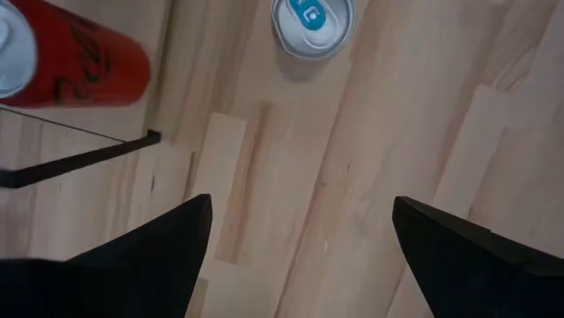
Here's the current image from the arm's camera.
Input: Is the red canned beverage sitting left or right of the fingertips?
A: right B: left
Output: B
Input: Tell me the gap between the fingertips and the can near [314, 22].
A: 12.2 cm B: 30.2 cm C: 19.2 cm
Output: A
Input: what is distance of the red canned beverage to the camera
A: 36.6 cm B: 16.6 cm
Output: B
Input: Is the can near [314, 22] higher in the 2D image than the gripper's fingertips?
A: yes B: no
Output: A
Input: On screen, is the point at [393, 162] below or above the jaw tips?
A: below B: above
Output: B
